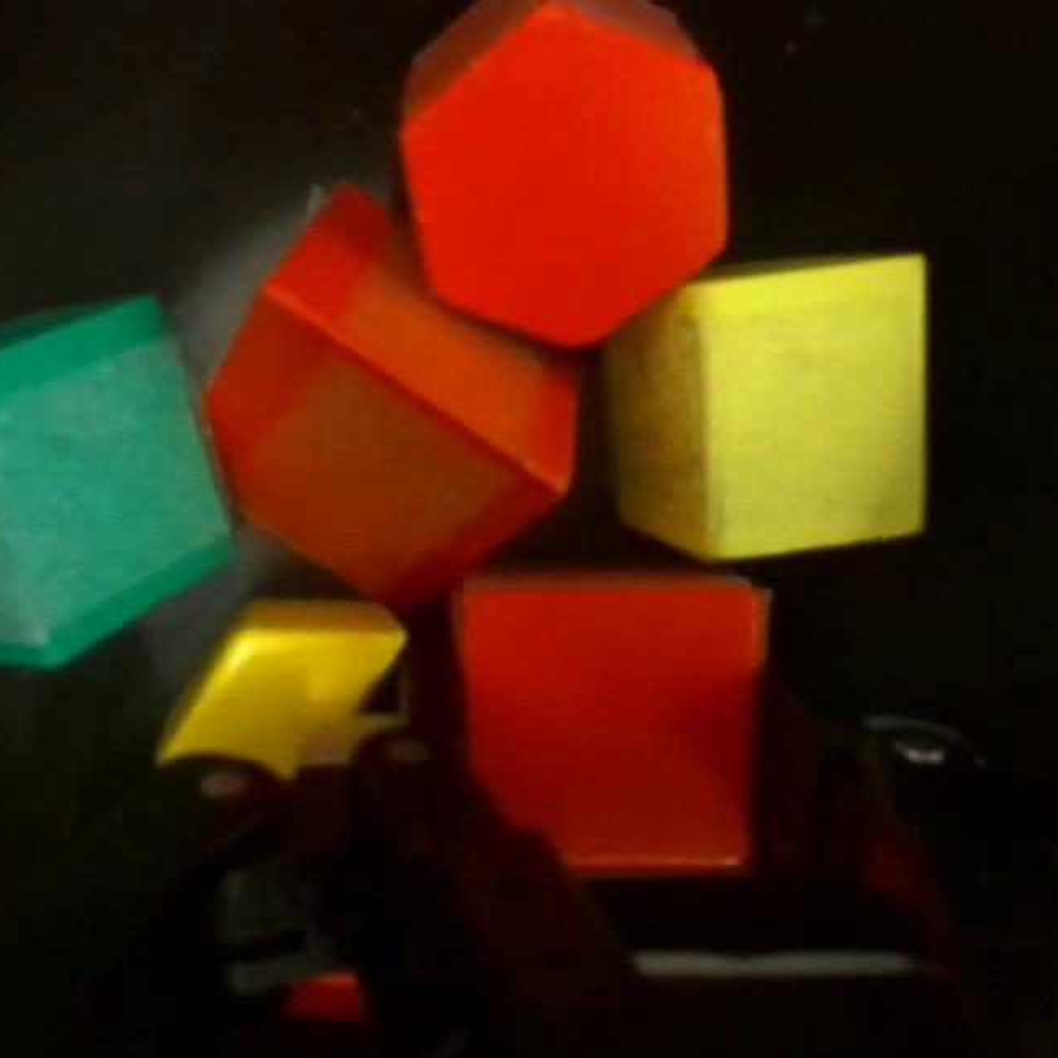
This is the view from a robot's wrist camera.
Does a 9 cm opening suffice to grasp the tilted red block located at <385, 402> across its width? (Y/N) Y
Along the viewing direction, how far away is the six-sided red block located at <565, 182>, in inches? 5.0 in
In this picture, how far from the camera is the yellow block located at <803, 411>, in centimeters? 13.4 cm
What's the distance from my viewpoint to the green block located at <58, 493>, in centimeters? 13.0 cm
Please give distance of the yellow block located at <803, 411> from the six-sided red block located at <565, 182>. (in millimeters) 37 mm
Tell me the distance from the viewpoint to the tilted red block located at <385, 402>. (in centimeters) 13.4 cm
